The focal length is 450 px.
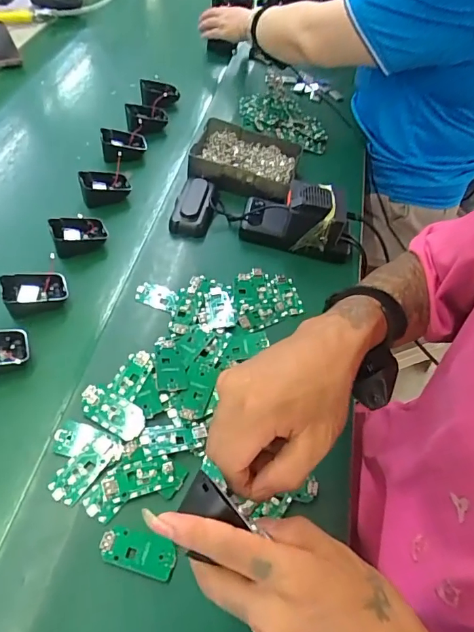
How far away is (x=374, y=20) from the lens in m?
0.678

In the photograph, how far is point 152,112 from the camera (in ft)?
2.490

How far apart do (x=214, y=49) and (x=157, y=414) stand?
2.788ft

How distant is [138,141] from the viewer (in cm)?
73.0

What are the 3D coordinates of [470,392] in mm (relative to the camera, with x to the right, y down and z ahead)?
(174, 57, 337)

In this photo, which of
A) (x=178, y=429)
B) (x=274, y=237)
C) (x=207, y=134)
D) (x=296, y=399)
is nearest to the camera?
(x=296, y=399)

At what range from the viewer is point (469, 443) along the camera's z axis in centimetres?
33.1

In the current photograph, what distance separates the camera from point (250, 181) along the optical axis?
675mm

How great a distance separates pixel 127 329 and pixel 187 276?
10.7cm

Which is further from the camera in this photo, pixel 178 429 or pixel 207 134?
pixel 207 134

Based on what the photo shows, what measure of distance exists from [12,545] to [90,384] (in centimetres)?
15.6

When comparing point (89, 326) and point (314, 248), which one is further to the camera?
point (314, 248)

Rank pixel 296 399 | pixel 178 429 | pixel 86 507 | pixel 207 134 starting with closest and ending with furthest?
pixel 296 399
pixel 86 507
pixel 178 429
pixel 207 134

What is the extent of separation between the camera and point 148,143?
0.770 m

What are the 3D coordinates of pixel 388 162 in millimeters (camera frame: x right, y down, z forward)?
(285, -289, 850)

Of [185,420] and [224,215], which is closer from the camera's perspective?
[185,420]

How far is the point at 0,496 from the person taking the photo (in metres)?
0.418

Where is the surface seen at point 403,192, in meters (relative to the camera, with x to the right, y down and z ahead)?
(0.316, -0.233, 0.856)

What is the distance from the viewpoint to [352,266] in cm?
64.4

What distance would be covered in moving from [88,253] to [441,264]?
0.418 m

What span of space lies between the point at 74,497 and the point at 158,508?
2.99 inches

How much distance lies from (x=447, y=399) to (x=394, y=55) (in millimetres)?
581

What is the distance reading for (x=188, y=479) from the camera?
0.431 meters
